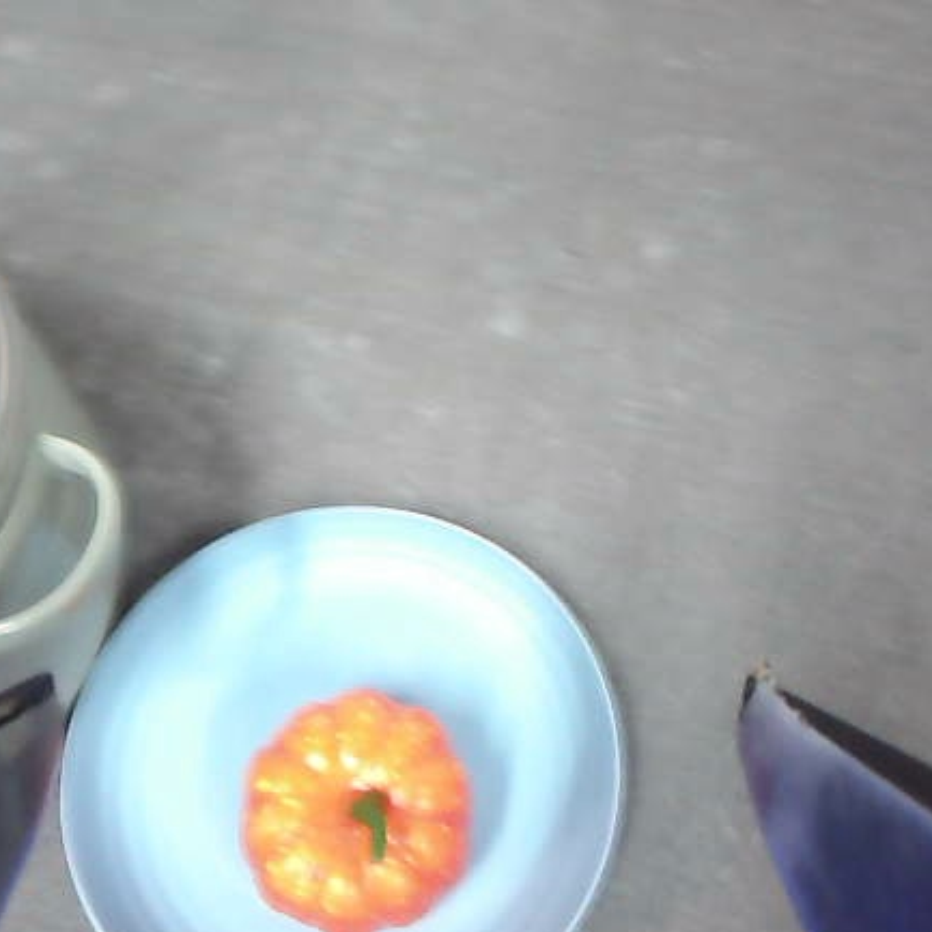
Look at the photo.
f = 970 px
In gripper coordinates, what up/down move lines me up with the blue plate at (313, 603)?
10.8 centimetres down

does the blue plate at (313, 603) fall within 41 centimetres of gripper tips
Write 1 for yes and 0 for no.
1

